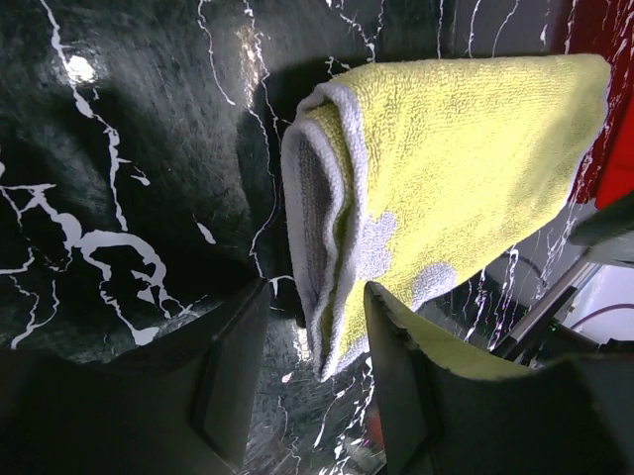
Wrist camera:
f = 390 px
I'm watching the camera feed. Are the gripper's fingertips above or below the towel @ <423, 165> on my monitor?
below
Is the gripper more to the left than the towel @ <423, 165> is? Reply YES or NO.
YES
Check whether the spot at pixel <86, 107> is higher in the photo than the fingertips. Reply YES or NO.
YES
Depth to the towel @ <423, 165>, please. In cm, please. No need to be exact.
16 cm
